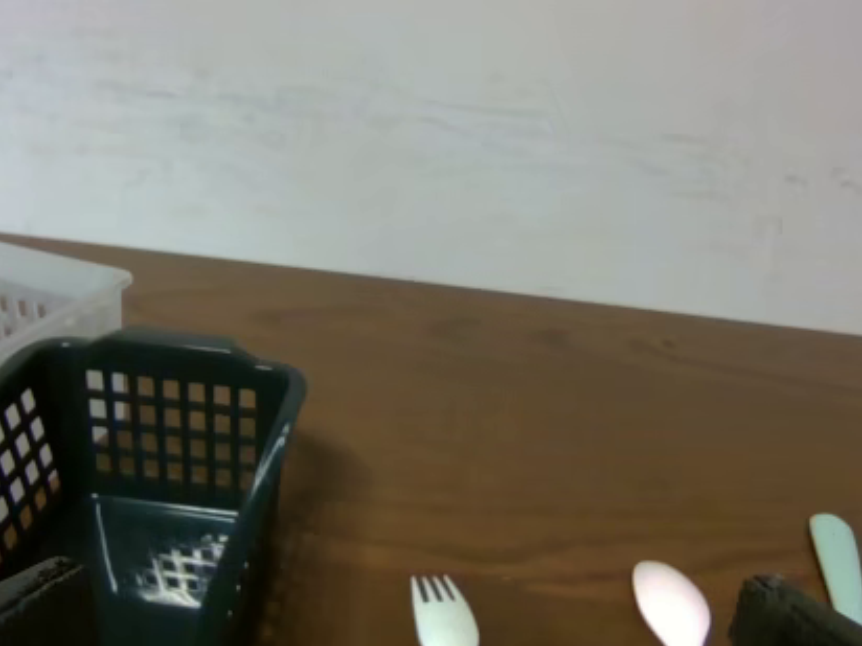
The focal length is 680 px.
Does moving the spoon at pixel <672, 605> a short way to the left in the image take it farther from the fork at pixel <444, 619>? -> no
Does the left side of the frame lie nearer to the spoon at pixel <672, 605> than the right side does? -> no
Pushing it away from the image centre, which direction does the basket at pixel <101, 460> go: right or left? -> left
